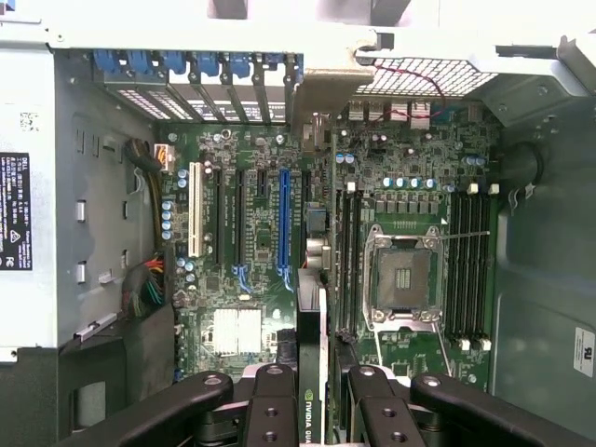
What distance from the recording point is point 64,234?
209mm

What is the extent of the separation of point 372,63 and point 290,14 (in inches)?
7.48

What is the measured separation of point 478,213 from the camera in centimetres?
34.9

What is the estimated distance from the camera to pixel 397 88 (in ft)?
0.94

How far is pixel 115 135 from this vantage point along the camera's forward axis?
0.27m

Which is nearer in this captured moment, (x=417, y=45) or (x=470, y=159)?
(x=417, y=45)

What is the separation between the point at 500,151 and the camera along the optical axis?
1.136 ft

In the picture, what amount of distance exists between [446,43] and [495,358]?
0.30 meters

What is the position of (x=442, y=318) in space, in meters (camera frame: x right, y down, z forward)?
(0.142, 0.088, 0.356)

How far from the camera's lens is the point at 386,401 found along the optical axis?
87mm

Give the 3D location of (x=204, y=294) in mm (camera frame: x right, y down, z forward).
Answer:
(-88, 64, 349)

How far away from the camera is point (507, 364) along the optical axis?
1.097ft

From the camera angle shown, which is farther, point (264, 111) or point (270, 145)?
point (270, 145)

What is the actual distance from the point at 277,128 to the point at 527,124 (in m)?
0.21

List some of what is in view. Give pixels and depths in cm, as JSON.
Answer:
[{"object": "empty square processor socket", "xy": [402, 278], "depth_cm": 35.2}, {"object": "green motherboard", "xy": [241, 185], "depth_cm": 34.4}, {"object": "gpu", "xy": [310, 372], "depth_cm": 12.4}]

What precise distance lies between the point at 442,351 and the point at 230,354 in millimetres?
197

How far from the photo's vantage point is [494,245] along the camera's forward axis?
0.35 meters

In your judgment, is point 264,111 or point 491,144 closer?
point 264,111
